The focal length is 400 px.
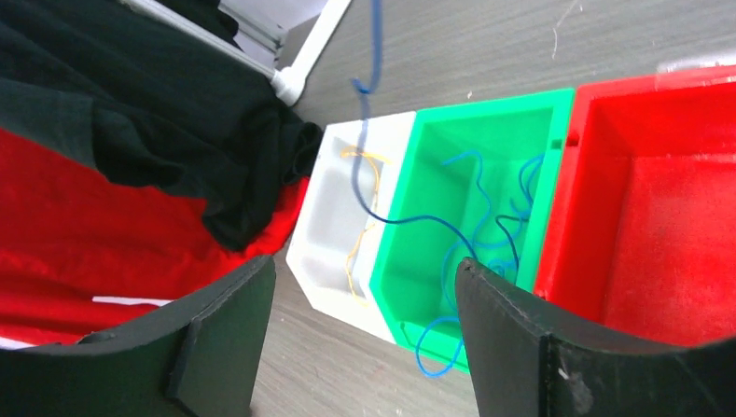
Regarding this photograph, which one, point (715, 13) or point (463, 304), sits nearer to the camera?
point (463, 304)

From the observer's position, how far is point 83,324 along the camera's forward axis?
418 millimetres

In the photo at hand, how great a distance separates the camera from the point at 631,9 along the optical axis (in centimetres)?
30.0

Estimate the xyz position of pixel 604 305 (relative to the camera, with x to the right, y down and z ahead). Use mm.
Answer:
(148, 61, 248)

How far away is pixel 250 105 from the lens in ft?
1.757

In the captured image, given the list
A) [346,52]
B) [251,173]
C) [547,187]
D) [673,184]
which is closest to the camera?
[547,187]

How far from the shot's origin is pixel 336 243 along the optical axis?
41.2 centimetres

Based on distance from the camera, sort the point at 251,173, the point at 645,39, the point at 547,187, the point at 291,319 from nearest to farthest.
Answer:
1. the point at 547,187
2. the point at 645,39
3. the point at 291,319
4. the point at 251,173

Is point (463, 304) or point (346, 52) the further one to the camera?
point (346, 52)

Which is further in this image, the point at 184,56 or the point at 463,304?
the point at 184,56

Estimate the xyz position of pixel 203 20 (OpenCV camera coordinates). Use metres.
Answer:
(-0.247, -0.281, 0.608)

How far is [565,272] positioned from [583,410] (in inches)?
6.44

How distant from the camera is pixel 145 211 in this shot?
20.87 inches

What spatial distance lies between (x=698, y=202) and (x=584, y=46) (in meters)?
0.154

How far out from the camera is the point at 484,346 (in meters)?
0.112

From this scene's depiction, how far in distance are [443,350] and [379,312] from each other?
0.061 meters

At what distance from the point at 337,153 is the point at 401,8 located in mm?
246

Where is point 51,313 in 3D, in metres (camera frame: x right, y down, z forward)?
(-0.320, 0.107, 0.404)

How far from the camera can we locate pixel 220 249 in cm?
59.0

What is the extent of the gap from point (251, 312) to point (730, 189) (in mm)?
263

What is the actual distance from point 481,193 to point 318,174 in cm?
15.6

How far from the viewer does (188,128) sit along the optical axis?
45.6 centimetres

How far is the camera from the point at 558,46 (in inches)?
13.23
